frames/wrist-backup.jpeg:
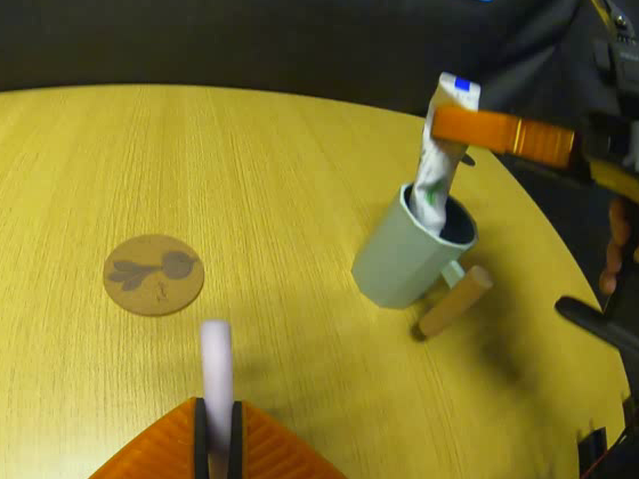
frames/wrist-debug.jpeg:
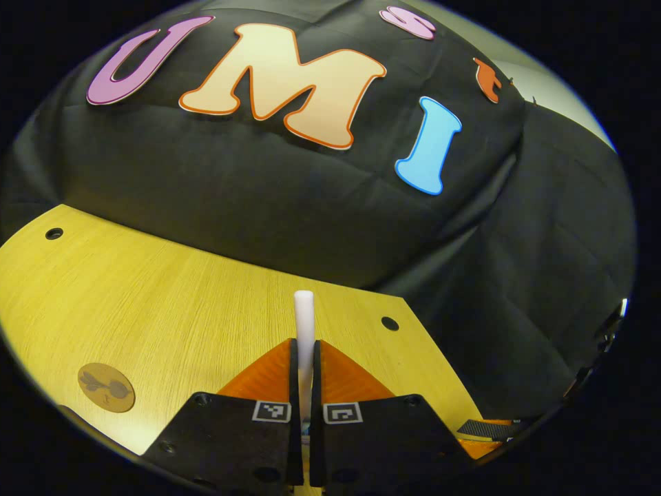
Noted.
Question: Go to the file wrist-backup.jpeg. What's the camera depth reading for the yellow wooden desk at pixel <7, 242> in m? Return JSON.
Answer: {"result_m": 0.215}

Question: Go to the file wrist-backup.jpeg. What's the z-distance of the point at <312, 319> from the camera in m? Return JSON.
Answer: {"result_m": 0.285}

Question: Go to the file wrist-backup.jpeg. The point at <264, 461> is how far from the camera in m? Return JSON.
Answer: {"result_m": 0.093}

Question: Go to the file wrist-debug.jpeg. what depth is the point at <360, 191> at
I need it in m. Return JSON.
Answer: {"result_m": 0.496}

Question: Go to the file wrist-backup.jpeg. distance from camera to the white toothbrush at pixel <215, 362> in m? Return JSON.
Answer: {"result_m": 0.124}

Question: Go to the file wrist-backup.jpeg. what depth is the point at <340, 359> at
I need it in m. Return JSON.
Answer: {"result_m": 0.269}

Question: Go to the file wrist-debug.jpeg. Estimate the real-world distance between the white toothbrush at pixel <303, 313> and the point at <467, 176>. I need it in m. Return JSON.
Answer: {"result_m": 0.696}

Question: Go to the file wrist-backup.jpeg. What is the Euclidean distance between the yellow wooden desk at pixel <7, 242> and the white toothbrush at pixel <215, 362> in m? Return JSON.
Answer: {"result_m": 0.236}

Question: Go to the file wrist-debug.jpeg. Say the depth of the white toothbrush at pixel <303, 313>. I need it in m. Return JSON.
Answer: {"result_m": 0.128}

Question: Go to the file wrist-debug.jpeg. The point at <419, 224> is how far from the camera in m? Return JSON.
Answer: {"result_m": 0.612}

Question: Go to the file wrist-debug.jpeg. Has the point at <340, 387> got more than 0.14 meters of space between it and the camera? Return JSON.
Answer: {"result": false}

